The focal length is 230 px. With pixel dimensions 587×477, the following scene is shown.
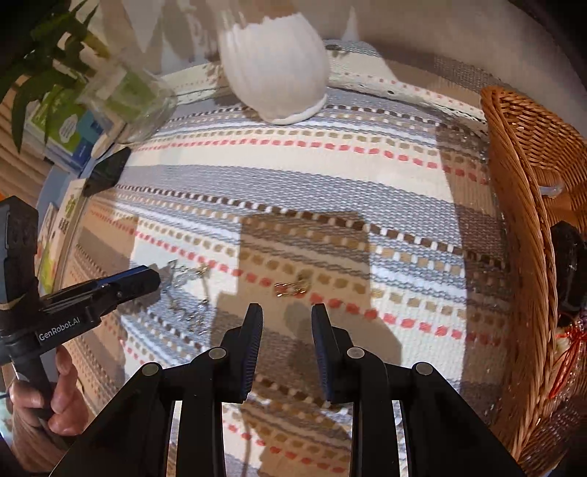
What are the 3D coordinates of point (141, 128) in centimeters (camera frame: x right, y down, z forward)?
(-24.1, -19.9, 27.1)

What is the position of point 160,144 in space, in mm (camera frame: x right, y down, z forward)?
(-186, -153, 263)

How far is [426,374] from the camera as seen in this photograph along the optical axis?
0.061 m

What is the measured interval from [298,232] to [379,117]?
0.134m

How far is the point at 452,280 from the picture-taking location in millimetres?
123

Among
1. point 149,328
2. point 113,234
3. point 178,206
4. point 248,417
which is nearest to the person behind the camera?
point 248,417

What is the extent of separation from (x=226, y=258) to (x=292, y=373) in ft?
0.326

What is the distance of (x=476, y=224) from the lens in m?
0.126

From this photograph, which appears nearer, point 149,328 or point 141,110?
point 149,328

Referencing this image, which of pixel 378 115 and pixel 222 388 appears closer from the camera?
pixel 222 388

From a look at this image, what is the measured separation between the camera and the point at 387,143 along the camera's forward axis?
0.163 metres

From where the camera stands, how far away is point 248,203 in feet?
0.604

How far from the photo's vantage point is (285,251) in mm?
163

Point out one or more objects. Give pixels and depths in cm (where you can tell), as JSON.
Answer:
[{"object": "gold earring", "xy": [293, 288], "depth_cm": 15.3}, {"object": "wicker basket", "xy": [521, 206]}]

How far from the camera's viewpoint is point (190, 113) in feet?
0.861

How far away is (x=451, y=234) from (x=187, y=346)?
22.3 centimetres

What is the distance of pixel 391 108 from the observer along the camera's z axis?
172 mm

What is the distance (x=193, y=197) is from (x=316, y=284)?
5.75 inches
